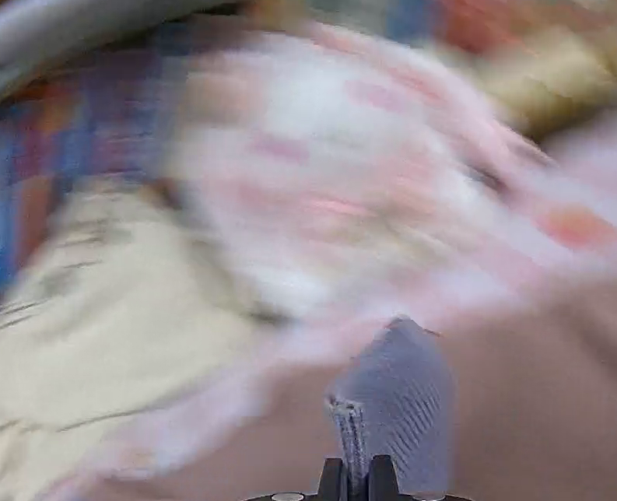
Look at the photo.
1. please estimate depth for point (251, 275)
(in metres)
approximately 0.390 m
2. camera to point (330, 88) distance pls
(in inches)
approximately 13.3 in
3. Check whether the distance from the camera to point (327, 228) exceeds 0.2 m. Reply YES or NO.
YES
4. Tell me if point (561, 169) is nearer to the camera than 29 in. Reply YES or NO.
YES
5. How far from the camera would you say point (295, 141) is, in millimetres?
approximately 356 mm
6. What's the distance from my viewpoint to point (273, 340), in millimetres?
approximately 343 mm
